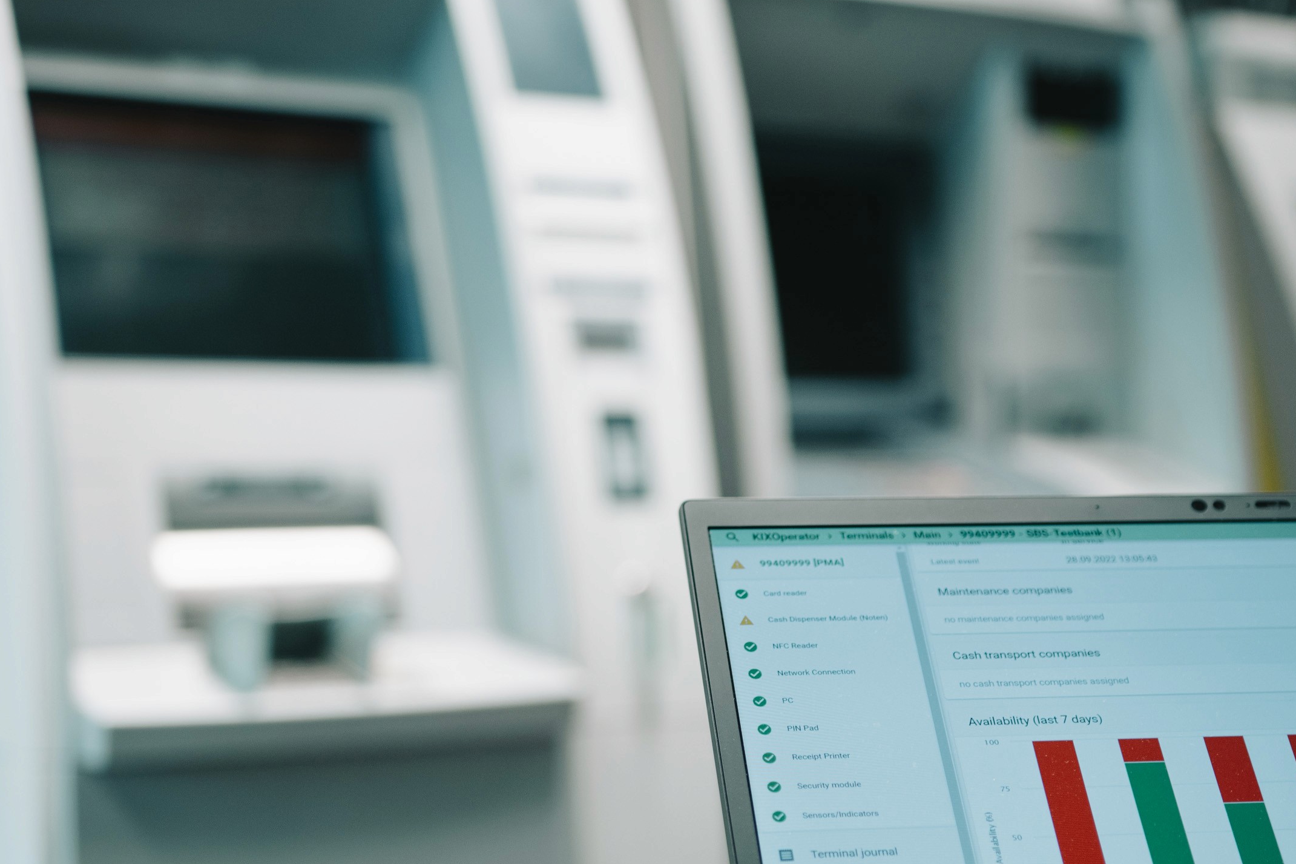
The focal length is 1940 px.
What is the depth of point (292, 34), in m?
1.704
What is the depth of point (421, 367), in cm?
174.8
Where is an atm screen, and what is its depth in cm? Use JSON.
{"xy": [224, 234], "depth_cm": 169.8}
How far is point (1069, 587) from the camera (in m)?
0.728
